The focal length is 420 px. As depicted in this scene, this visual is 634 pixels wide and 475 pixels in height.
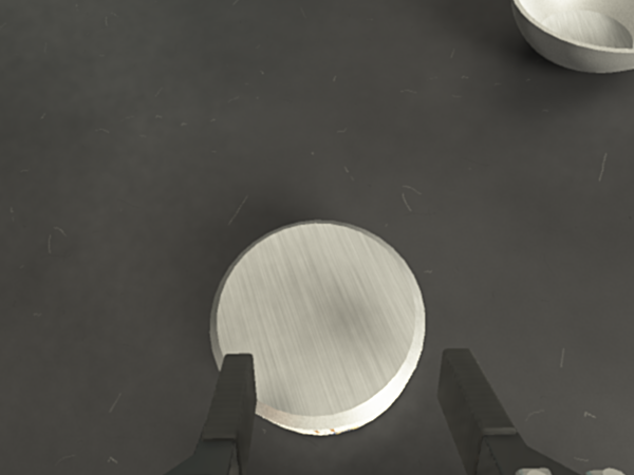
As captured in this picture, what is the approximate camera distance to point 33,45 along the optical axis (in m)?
0.316

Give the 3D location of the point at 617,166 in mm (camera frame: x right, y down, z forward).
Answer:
(159, -38, 221)

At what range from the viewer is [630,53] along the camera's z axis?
212 millimetres

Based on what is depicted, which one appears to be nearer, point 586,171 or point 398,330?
point 398,330

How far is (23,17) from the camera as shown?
33.5cm

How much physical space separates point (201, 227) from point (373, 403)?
13.1 cm

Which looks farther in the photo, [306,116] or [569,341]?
[306,116]

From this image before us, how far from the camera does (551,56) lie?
240mm

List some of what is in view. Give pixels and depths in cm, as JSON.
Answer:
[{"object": "bowl", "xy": [588, 22], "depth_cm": 26.9}, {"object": "can", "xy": [320, 324], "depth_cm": 15.8}]

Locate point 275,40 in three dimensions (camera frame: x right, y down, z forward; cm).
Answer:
(-2.9, -13.9, 29.4)

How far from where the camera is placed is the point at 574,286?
0.192 meters

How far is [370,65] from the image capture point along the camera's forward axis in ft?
0.897

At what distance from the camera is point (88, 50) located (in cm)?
30.7

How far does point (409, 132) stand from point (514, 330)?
4.85 inches

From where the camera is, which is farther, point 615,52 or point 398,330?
point 615,52

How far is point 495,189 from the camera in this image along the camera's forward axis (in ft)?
0.724

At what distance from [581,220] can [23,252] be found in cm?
29.4

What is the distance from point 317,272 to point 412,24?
21.3 cm
